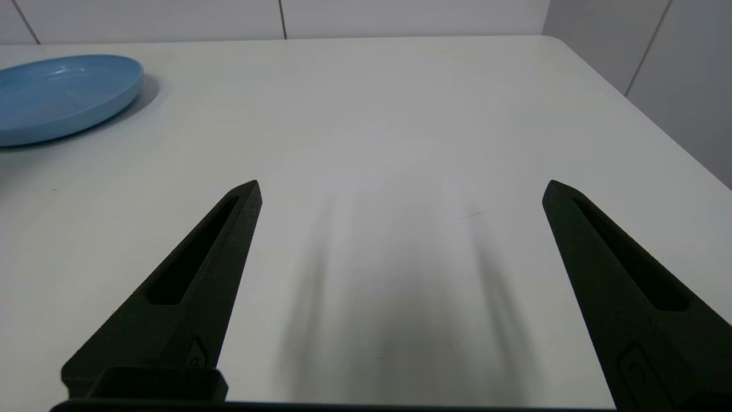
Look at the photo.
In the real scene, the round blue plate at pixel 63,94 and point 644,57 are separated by 67 centimetres, point to point.
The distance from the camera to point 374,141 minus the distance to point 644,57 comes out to -8 centimetres.
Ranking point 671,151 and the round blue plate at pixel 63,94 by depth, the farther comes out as the round blue plate at pixel 63,94.
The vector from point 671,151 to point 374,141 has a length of 26 centimetres.
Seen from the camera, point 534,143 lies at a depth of 33 centimetres.
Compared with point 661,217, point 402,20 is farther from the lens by 26 centimetres.
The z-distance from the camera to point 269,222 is 27 centimetres.
